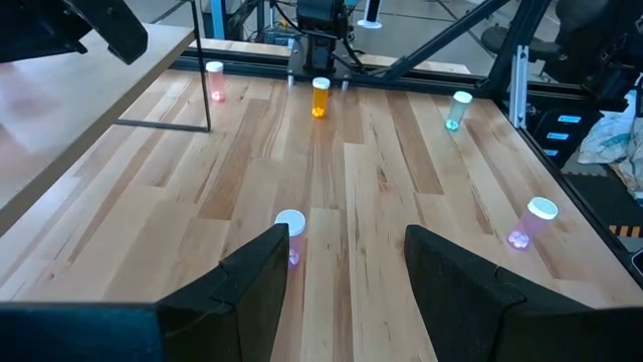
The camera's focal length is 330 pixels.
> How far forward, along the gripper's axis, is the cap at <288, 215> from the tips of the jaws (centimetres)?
17.3
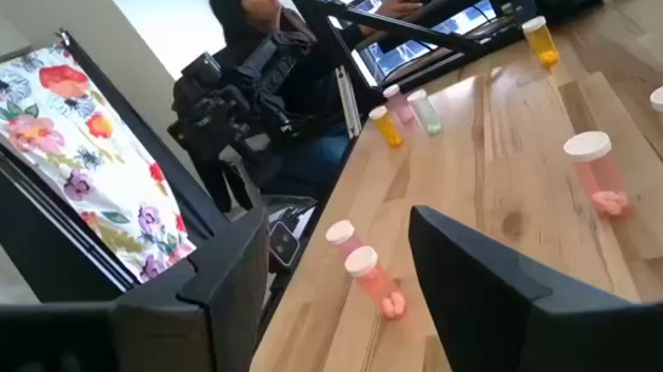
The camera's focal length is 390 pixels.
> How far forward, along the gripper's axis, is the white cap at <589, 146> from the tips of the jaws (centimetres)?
15.5
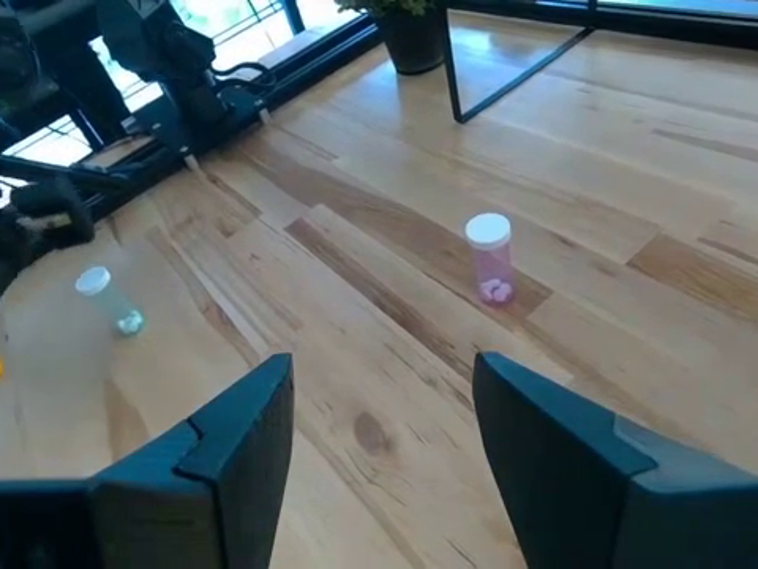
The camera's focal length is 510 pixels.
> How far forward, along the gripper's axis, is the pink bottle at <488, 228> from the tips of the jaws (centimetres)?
20.8
